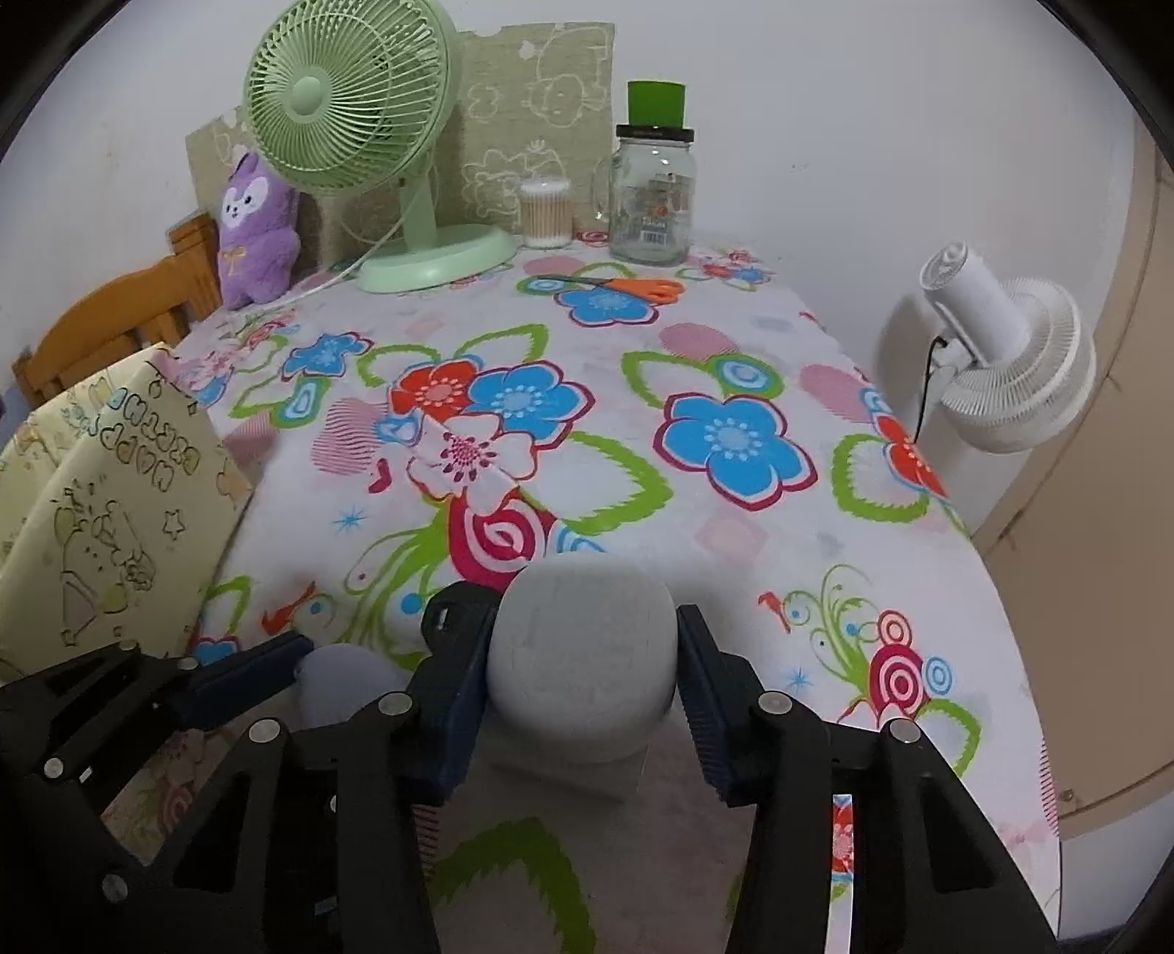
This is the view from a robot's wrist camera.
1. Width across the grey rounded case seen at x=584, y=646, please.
4.2 cm
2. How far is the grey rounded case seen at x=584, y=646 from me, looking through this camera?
9.6 cm
